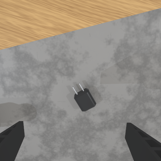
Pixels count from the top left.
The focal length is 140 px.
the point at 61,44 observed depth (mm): 240
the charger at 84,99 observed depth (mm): 247
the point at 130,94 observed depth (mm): 269
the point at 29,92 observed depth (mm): 260
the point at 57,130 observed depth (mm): 283
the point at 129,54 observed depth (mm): 250
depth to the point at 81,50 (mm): 244
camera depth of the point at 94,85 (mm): 262
